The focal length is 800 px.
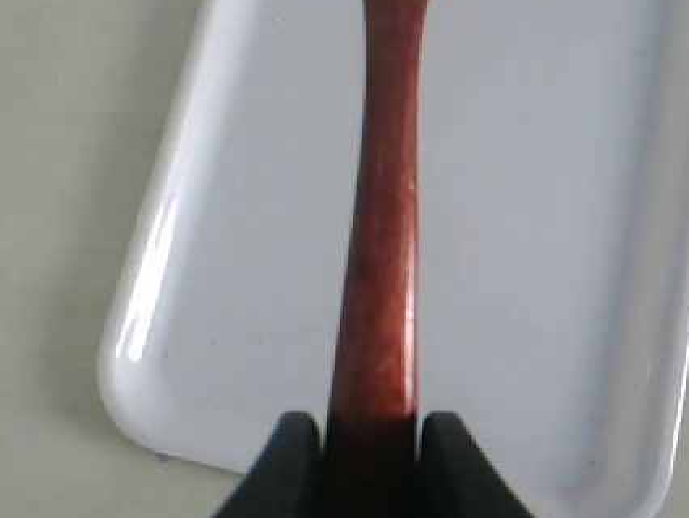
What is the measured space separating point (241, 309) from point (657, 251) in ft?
0.494

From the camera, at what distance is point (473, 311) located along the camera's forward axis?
0.283 m

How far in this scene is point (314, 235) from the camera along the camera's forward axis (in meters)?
0.297

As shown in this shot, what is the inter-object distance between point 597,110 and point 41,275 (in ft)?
0.715

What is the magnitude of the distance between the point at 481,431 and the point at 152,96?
18.1 centimetres

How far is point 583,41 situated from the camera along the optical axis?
30.1 cm

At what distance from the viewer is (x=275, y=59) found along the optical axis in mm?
316

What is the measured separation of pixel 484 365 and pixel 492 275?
32 mm

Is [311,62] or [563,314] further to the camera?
[311,62]

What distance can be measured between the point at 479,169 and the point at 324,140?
0.197 ft

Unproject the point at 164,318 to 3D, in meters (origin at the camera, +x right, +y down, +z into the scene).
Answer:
(-0.066, 0.022, 0.296)

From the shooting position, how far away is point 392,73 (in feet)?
0.376

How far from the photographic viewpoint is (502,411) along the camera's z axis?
273mm

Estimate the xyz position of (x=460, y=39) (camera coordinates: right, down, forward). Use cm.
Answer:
(4.5, -8.5, 30.8)

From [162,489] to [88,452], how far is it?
0.031 metres

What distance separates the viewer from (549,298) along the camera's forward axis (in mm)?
280

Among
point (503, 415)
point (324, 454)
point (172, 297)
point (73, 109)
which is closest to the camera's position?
point (324, 454)

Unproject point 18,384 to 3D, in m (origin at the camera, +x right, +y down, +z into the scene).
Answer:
(-0.119, 0.046, 0.298)

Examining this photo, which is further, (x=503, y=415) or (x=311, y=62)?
(x=311, y=62)

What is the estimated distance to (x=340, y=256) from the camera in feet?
0.965

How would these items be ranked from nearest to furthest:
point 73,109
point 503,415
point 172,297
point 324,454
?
1. point 324,454
2. point 503,415
3. point 172,297
4. point 73,109

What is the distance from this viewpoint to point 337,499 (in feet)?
0.336
